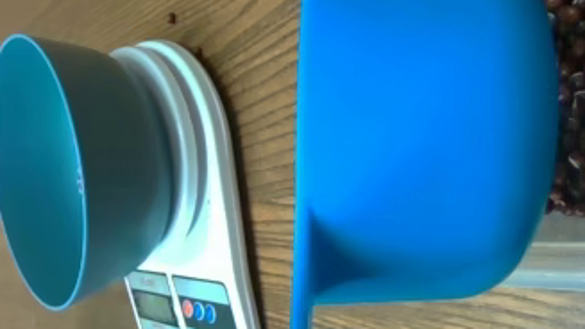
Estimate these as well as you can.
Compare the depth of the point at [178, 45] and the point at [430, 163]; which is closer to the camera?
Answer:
It looks like the point at [430, 163] is nearer.
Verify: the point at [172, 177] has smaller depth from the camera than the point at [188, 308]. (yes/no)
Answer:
yes
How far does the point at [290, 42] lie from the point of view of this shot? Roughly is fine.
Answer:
It's roughly 320 millimeters from the lens.
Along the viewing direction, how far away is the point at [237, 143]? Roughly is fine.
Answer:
Somewhere near 367 millimeters.
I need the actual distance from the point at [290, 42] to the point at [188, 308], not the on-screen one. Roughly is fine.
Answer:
roughly 197 millimeters
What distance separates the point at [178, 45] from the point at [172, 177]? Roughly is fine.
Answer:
Looks like 93 millimeters.
